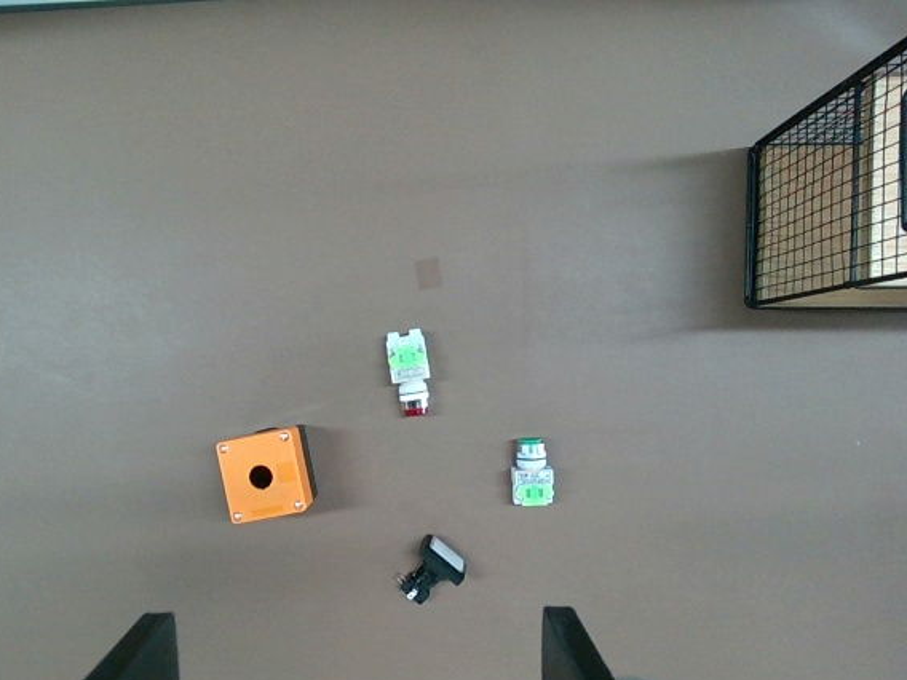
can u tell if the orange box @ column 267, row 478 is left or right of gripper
left

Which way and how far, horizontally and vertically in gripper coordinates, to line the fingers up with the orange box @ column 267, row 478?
11.4 cm left; 5.4 cm down

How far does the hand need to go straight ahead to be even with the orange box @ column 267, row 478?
~40.0 cm

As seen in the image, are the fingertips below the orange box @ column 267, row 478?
yes

